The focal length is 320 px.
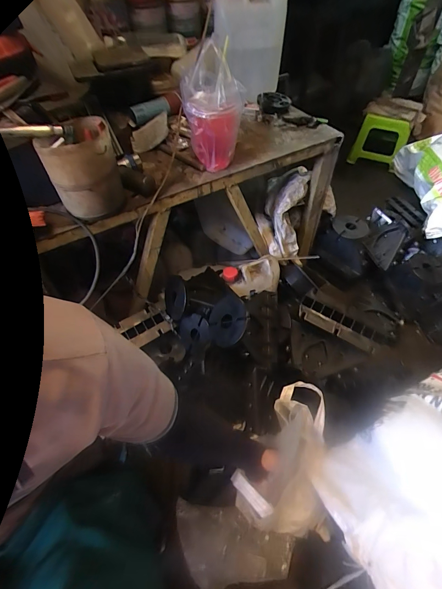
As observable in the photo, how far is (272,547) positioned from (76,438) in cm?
65.4

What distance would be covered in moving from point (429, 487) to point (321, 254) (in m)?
0.81

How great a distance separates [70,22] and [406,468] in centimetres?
137.6

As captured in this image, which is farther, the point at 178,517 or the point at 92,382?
the point at 178,517

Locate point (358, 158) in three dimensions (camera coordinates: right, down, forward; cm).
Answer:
(81.7, -80.7, 188.4)

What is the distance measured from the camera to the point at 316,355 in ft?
2.68

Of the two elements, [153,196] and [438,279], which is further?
[438,279]

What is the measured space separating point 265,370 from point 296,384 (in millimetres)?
78

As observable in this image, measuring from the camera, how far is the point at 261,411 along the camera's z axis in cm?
74.2

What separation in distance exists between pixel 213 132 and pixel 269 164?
7.33 inches

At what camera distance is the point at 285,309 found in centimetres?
86.6

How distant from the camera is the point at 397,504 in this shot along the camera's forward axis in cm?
56.0

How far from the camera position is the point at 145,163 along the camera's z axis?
0.79m

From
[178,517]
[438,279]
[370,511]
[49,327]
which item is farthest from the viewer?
[438,279]

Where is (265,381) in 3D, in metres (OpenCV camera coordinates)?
(0.106, 0.207, 0.759)

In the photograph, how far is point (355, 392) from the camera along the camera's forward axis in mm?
790

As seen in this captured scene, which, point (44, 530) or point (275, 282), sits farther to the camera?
point (275, 282)

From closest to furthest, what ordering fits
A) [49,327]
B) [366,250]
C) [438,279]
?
[49,327] < [438,279] < [366,250]

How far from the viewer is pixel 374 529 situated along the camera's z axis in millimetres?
558

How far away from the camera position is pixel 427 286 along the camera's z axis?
1042mm

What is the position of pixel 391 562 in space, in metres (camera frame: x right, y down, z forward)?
(0.283, 0.445, 0.528)

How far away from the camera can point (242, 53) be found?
962 millimetres

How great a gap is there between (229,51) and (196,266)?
65.9 cm
